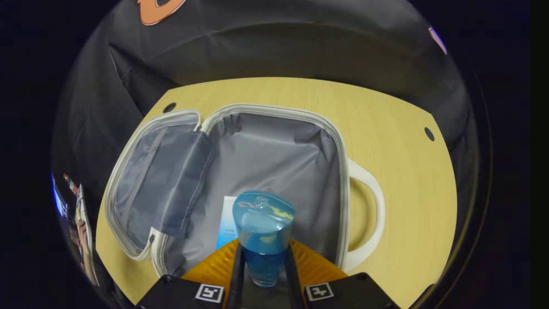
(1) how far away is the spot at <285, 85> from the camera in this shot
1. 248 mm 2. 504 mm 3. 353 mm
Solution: 2.
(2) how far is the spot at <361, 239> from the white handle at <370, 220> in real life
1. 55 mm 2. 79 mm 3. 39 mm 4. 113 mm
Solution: 3.
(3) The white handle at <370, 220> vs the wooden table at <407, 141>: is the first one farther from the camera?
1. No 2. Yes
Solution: 1.
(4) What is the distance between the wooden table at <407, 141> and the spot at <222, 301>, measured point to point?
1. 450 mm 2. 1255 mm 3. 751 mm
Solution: 1.
